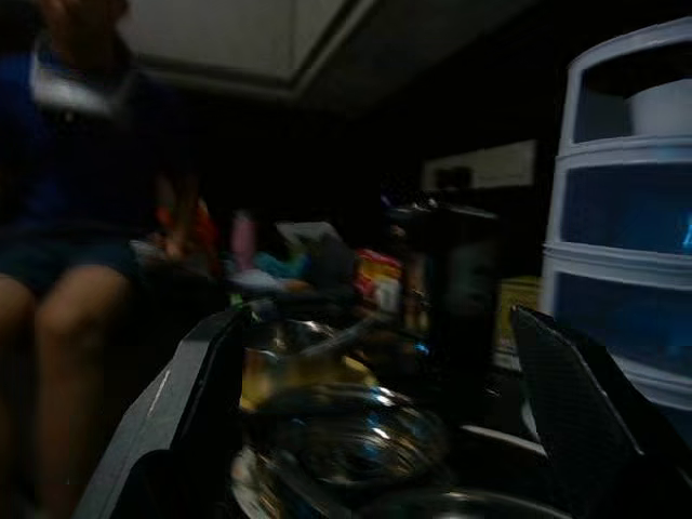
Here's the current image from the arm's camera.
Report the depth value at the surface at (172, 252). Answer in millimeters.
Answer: About 982 mm.
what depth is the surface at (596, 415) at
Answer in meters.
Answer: About 0.075 m.
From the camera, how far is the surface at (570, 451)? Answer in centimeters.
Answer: About 8.2 cm.
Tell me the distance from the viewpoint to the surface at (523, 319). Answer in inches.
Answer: About 4.0 in.
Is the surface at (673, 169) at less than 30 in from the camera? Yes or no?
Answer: Yes.
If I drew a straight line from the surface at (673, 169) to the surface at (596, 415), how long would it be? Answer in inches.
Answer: About 16.3 in.
